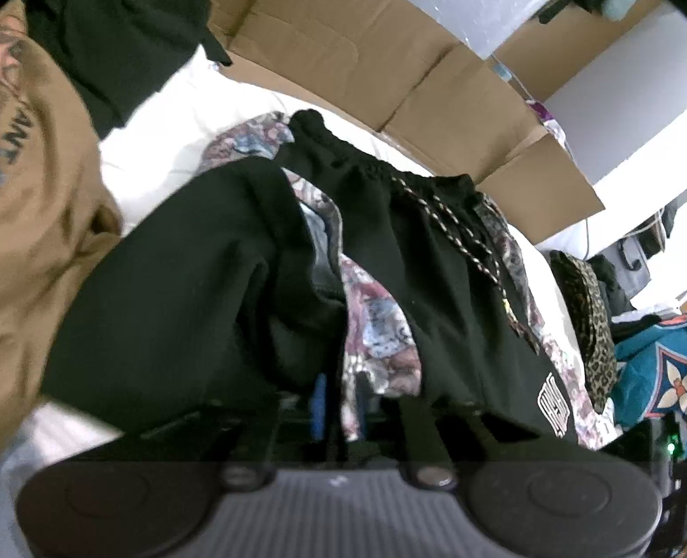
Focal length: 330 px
**How far would I have to move to get from point (624,303) to point (144,197) in a straight line?
Options: 82.3 inches | 41.9 inches**
41.9 inches

**How far would I have to move to get from point (110,77) to point (183,257) in a straight line?
Options: 15.2 inches | 23.2 inches | 6.5 inches | 9.9 inches**
6.5 inches

**How far would I have to move to get from point (413,257) to point (520,269) in a straight line?
Options: 9.1 inches | 17.5 inches**
9.1 inches

**Let me know the depth of point (110,77).
Options: 3.0 inches | 6.2 inches**
6.2 inches

**Depth to point (413,257), please.
Options: 12.1 inches | 21.5 inches | 68.4 inches | 38.3 inches**
12.1 inches

**What's the camera depth reading for point (607,332)?
Options: 36.9 inches | 19.5 inches**
19.5 inches

**Which is closer: point (144,197), point (183,257)?
Options: point (183,257) | point (144,197)**
point (183,257)

**How far back from the lens is point (624,303)?
Options: 18.4 inches | 26.7 inches**
26.7 inches

